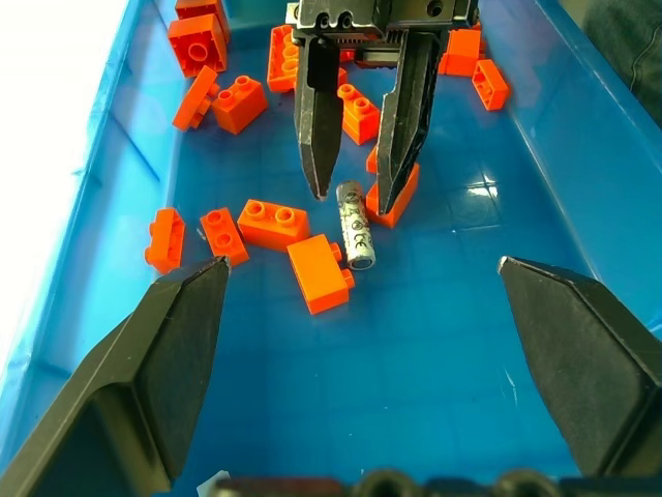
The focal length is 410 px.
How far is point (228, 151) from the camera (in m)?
0.249
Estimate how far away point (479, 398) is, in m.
0.166
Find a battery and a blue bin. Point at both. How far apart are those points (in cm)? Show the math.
Battery: pixel (357, 223), depth ≈ 19.7 cm
Blue bin: pixel (445, 342), depth ≈ 18.0 cm
Offset across the image ≈ 6.5 cm
Depth offset = 19.7 − 18.0 = 1.7 cm
Distance = √(offset across the image² + depth offset²) = √(6.5² + 1.7²) = 6.7 cm
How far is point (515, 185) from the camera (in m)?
0.222
